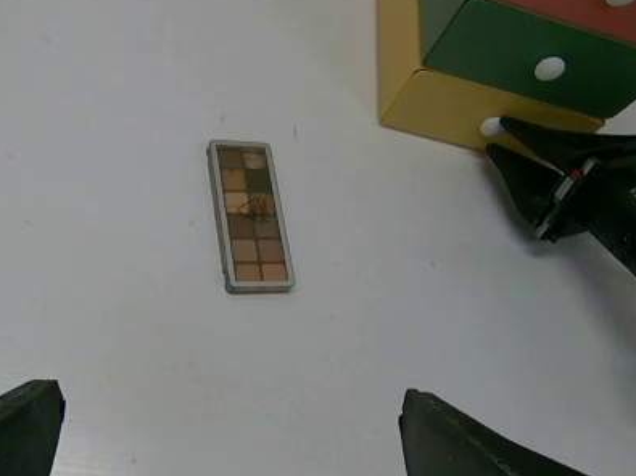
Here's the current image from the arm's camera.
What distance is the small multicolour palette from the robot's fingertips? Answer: 36 cm, roughly.
